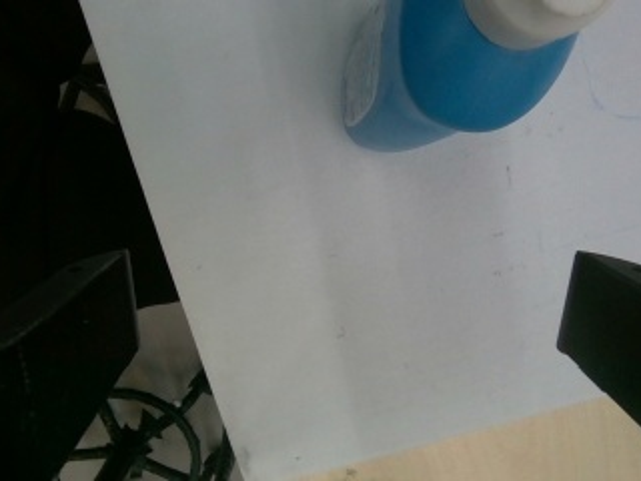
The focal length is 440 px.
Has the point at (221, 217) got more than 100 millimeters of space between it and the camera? Yes.
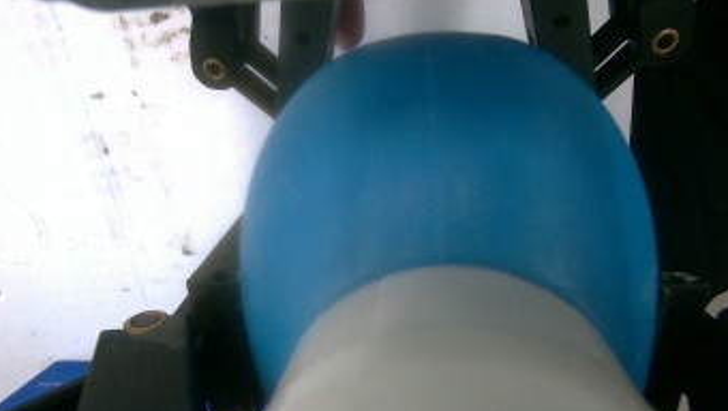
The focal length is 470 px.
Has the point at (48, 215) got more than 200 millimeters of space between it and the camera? Yes.
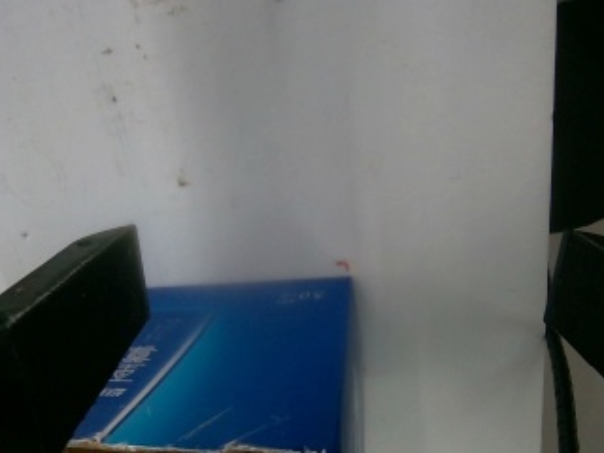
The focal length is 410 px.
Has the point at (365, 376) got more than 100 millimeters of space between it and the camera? Yes.
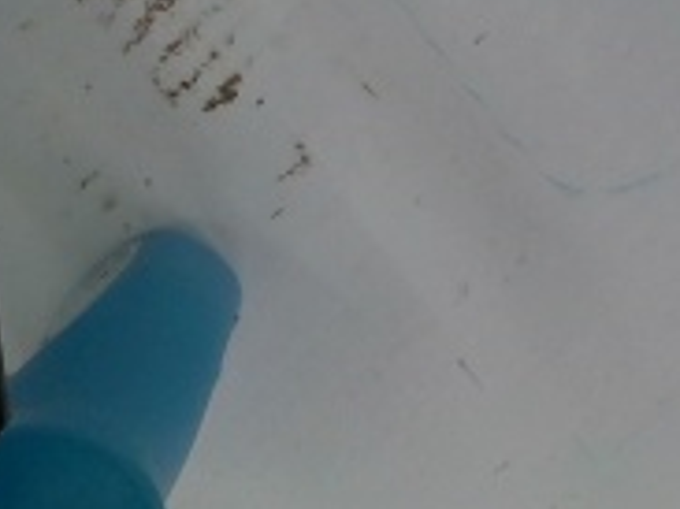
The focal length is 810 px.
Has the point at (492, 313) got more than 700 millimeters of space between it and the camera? No.
